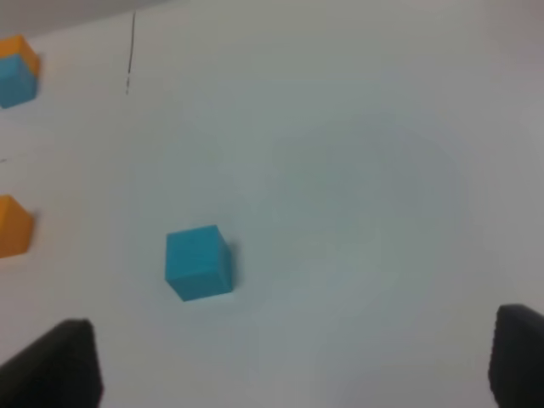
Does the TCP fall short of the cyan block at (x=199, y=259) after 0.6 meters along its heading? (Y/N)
N

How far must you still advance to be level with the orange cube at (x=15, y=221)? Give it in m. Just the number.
0.335

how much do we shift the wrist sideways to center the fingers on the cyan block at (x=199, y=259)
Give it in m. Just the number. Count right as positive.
-0.058

